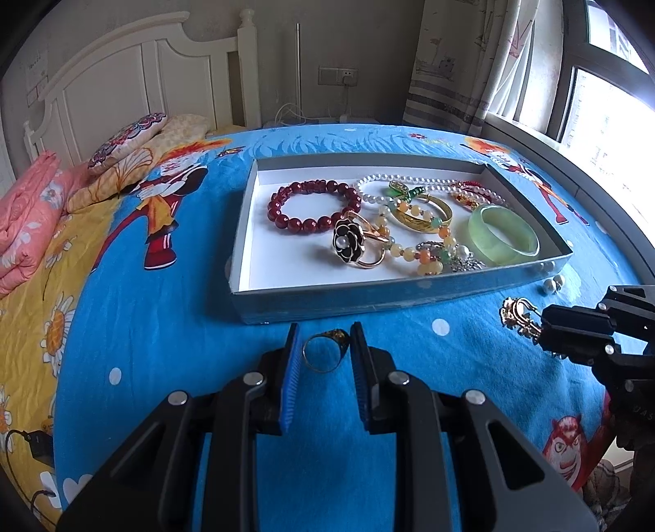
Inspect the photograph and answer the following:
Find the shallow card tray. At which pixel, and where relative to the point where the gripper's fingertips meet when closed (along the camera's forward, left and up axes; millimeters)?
(369, 301), offset (8, -24, 17)

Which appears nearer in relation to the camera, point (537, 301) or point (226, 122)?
point (537, 301)

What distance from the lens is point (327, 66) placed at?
82.3 cm

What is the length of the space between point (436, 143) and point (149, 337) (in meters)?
0.485

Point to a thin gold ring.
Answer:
(326, 349)

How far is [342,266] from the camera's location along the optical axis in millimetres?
173

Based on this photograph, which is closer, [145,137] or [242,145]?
[242,145]

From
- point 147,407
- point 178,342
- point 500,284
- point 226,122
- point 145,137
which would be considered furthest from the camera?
point 226,122

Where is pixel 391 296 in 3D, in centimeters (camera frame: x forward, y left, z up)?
(13.8, -3.7, -1.5)

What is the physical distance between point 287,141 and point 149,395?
366 millimetres

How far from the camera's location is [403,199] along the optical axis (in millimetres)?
216

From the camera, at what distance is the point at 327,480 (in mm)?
87

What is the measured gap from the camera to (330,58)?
2.617 feet

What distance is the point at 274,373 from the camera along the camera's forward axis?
8.5 centimetres

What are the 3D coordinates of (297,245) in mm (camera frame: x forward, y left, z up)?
(186, 22, 18)

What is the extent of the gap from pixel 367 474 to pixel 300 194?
0.739ft

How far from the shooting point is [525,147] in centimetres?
45.5

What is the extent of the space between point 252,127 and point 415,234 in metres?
1.032

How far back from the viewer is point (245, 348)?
13.3 cm
